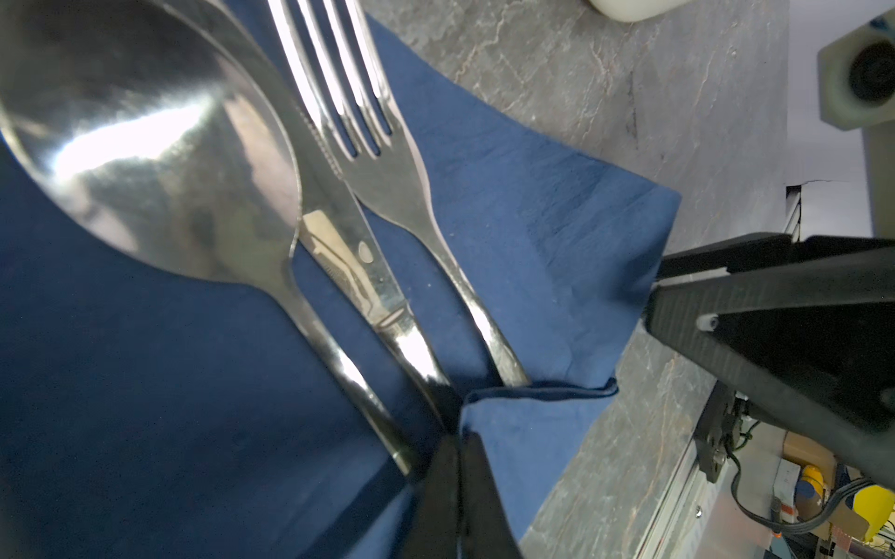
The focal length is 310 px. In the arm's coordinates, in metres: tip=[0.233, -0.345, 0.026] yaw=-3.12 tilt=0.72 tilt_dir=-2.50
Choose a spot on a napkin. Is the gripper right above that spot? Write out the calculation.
Napkin: at (188, 441)
Spot straight below the gripper: (432, 440)
Offset right in the image ≈ -0.061 m
Offset up in the image ≈ 0.020 m
Image right, in the arm's axes = (cos(yaw), sin(yaw)) = (cos(-3.12), sin(-3.12)) = (-1.000, -0.022)
Image up, in the arm's axes = (-sin(yaw), cos(yaw)) = (0.022, -1.000)
Move = offset right × image right + offset up × image up = -0.061 × (-1.000, -0.022) + 0.020 × (0.022, -1.000) = (0.061, -0.019) m
Goal = tip + move = (0.233, -0.345) + (0.061, -0.019) = (0.294, -0.364) m
Length of the move = √(0.061² + (-0.019)²) = 0.064 m
Lined up (within 0.02 m)? 0.064 ≥ 0.02, so no
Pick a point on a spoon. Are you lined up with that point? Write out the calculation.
Spoon: at (141, 129)
Spot straight below the gripper: (432, 440)
Offset right in the image ≈ -0.063 m
Offset up in the image ≈ 0.077 m
Image right, in the arm's axes = (cos(yaw), sin(yaw)) = (cos(-3.12), sin(-3.12)) = (-1.000, -0.022)
Image up, in the arm's axes = (-sin(yaw), cos(yaw)) = (0.022, -1.000)
Move = offset right × image right + offset up × image up = -0.063 × (-1.000, -0.022) + 0.077 × (0.022, -1.000) = (0.065, -0.076) m
Goal = tip + move = (0.233, -0.345) + (0.065, -0.076) = (0.298, -0.421) m
Length of the move = √(0.065² + (-0.076)²) = 0.100 m
Lined up (within 0.02 m)? 0.100 ≥ 0.02, so no
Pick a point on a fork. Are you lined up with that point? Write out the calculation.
Fork: at (383, 167)
Spot straight below the gripper: (432, 440)
Offset right in the image ≈ -0.017 m
Offset up in the image ≈ 0.078 m
Image right, in the arm's axes = (cos(yaw), sin(yaw)) = (cos(-3.12), sin(-3.12)) = (-1.000, -0.022)
Image up, in the arm's axes = (-sin(yaw), cos(yaw)) = (0.022, -1.000)
Move = offset right × image right + offset up × image up = -0.017 × (-1.000, -0.022) + 0.078 × (0.022, -1.000) = (0.019, -0.078) m
Goal = tip + move = (0.233, -0.345) + (0.019, -0.078) = (0.252, -0.423) m
Length of the move = √(0.019² + (-0.078)²) = 0.080 m
Lined up (within 0.02 m)? 0.080 ≥ 0.02, so no
